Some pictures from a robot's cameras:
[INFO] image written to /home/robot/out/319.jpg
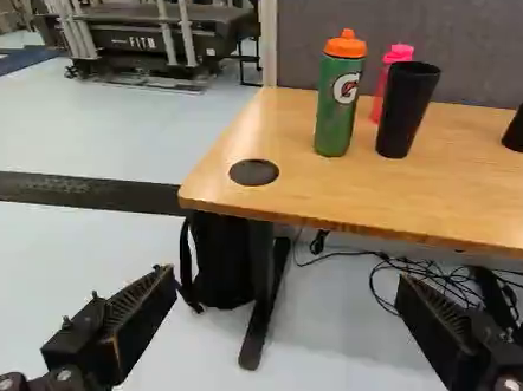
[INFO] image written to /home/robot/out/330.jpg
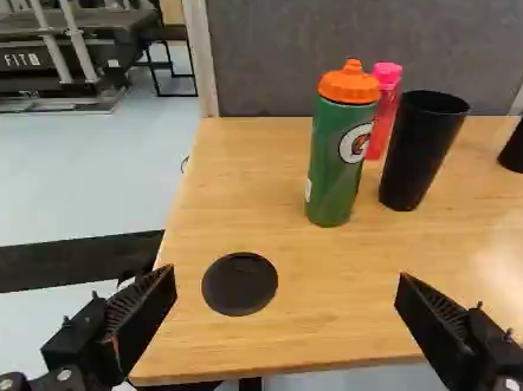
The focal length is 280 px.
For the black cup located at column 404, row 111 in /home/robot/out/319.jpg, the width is 0.075 m.
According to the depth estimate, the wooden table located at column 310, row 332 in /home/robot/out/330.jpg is 0.304 m from the camera.
